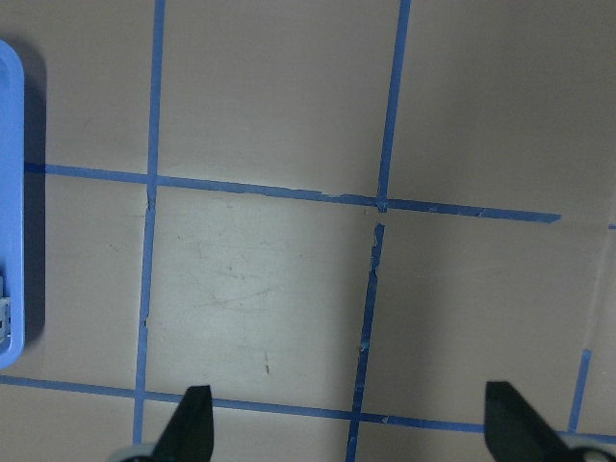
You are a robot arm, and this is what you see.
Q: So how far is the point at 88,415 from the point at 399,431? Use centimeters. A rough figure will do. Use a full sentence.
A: In the real scene, the point at 88,415 and the point at 399,431 are separated by 35cm, point to point.
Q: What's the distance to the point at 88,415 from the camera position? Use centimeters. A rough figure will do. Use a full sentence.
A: As far as I can tell, the point at 88,415 is 50cm from the camera.
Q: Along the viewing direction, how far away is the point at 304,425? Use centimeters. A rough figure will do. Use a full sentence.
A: Relative to the camera, the point at 304,425 sits at a depth of 50cm.
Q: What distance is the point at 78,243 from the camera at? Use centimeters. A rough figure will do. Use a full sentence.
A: The point at 78,243 sits 47cm from the camera.
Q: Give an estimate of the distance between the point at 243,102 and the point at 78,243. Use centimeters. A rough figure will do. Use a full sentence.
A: The distance separating the point at 243,102 and the point at 78,243 is roughly 23cm.
